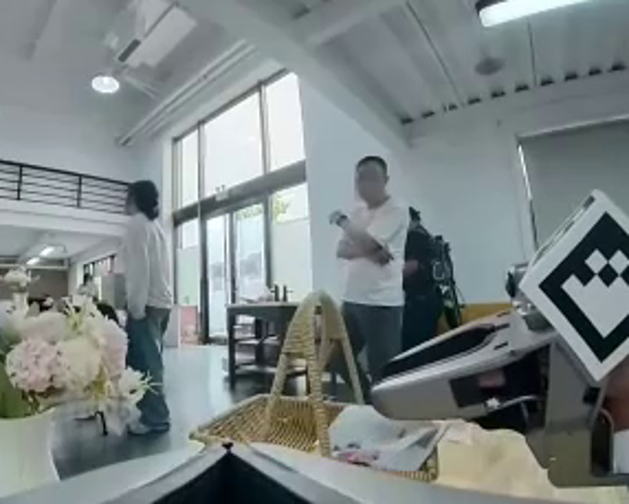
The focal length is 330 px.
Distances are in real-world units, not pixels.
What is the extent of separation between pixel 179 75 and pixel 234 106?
0.978m

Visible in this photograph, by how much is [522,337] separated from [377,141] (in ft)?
12.230

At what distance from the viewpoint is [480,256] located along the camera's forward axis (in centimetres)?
314.4

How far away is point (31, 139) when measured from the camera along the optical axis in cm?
398.7

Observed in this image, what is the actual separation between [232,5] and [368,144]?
2394mm

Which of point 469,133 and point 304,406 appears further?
point 469,133

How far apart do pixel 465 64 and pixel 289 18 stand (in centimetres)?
155.6

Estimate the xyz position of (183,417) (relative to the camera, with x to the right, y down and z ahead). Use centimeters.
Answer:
(-82.0, 109.6, 189.3)

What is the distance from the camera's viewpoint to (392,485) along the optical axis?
72 mm

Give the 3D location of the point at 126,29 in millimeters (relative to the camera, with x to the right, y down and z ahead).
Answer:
(-2281, -3078, 3552)

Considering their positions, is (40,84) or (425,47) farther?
(40,84)

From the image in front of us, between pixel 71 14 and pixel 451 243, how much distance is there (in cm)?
524.4

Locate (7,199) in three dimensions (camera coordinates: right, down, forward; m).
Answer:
(-4.451, -0.942, 3.571)

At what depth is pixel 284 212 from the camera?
449.4 cm

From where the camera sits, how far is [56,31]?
10.580ft

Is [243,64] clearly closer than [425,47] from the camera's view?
No

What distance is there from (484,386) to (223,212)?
5.079 m

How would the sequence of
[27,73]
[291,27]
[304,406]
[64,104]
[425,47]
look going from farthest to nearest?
[64,104], [27,73], [425,47], [291,27], [304,406]

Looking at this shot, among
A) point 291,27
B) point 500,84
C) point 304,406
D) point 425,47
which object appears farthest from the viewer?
point 500,84

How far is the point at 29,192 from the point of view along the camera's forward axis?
155.49 inches

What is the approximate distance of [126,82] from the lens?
15.238 feet

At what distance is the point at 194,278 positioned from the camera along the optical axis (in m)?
5.183

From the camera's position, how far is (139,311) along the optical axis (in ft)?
5.209
